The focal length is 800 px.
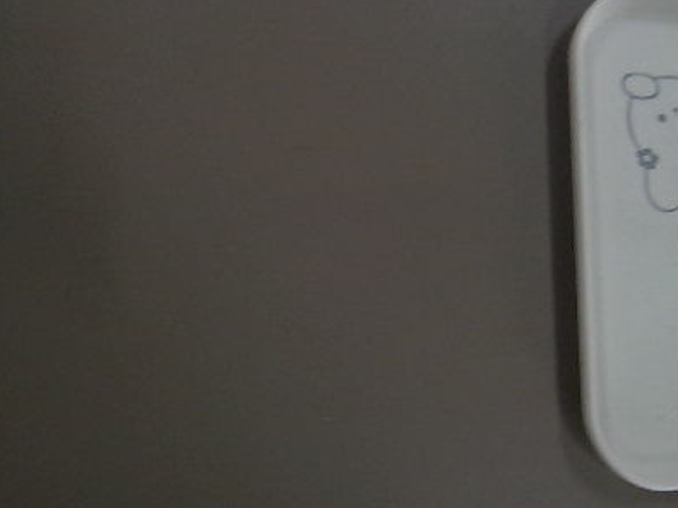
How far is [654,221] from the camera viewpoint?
1.163 ft

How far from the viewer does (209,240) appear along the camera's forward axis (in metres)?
0.32

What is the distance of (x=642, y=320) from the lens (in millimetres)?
350

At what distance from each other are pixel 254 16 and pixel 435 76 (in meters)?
0.08

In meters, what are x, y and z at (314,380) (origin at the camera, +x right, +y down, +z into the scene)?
(-0.010, 0.051, 0.321)

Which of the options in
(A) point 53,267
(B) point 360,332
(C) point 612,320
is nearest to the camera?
(A) point 53,267

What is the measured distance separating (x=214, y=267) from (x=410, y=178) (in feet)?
0.29

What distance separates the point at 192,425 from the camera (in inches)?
12.23

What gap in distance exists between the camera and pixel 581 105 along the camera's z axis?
1.120 ft

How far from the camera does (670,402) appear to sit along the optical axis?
1.148ft

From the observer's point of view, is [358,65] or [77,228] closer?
[77,228]

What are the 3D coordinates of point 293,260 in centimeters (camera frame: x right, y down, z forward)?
(-1.8, 0.3, 32.2)

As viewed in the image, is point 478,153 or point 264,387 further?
point 478,153

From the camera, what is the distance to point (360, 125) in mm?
331

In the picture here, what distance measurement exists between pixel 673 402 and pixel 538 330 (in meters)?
0.07

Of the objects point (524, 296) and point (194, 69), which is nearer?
point (194, 69)

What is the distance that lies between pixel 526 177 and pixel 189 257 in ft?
0.48

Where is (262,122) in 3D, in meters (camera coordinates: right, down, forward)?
(-0.031, -0.053, 0.323)

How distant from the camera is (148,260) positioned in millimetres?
311

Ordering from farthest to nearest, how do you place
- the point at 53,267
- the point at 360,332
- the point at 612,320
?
the point at 612,320 > the point at 360,332 > the point at 53,267

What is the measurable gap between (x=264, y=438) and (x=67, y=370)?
0.08 metres

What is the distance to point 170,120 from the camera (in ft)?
1.03

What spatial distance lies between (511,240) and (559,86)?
72 millimetres
